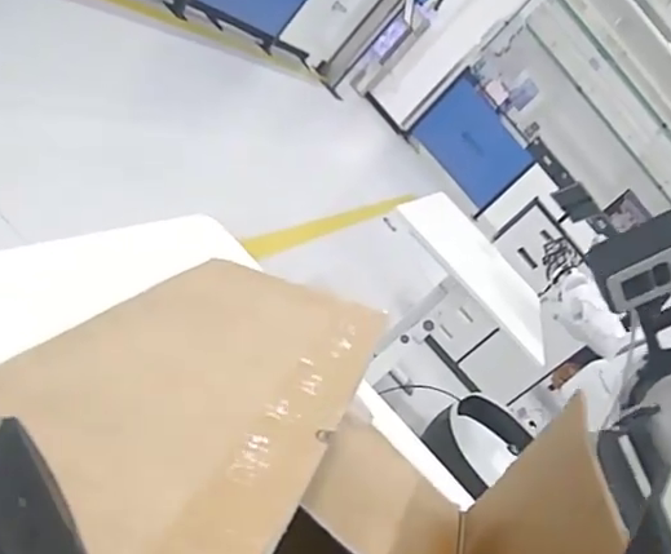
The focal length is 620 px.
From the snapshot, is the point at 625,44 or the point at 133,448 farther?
the point at 625,44

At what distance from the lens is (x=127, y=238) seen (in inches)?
25.65

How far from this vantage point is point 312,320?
0.383 metres

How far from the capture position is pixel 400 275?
12.596 ft

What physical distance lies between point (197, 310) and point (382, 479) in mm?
142

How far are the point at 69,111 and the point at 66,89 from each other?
0.491ft

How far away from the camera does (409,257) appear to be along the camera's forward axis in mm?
4205

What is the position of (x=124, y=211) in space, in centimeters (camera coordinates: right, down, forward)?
(-66.9, -20.5, 207.2)

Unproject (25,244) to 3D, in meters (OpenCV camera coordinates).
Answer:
(-0.769, -0.080, 1.590)

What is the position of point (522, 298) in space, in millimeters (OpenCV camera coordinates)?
(646, 75, 2166)

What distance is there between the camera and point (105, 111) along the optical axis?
2.489 meters

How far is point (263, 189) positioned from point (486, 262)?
1.352m

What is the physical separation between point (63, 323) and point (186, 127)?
261.5 centimetres

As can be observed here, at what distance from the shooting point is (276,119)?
4082mm

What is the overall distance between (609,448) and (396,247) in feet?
12.771

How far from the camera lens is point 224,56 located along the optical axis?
13.720ft

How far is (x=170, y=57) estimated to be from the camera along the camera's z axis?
11.300 feet

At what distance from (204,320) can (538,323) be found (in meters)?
1.928

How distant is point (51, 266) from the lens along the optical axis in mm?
531
